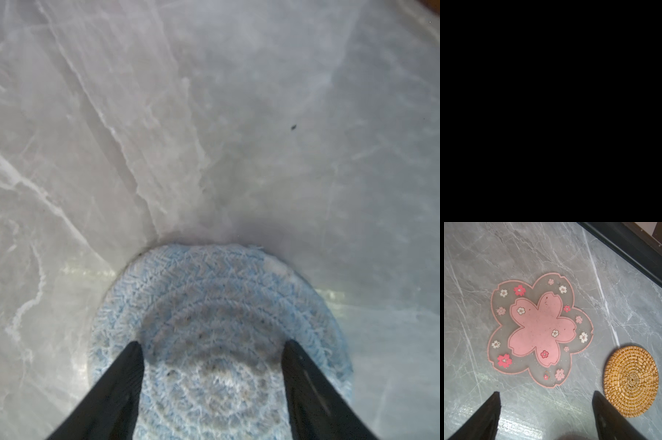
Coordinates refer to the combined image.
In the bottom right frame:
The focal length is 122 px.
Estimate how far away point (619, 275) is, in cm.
20.8
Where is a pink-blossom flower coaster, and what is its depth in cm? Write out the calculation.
Location: (540, 329)
Edge pixels: (499, 326), (592, 333)
Apparent size = √((592 − 499)² + (333 − 326)²) = 93 px
Physical size ≈ 13.9 cm
Distance = focal length × physical size ÷ apparent size = 122 × 13.9 ÷ 93 = 18.2 cm
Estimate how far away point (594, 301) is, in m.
0.196
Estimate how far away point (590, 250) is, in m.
0.198
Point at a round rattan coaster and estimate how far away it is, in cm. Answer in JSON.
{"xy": [630, 381], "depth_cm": 19.9}
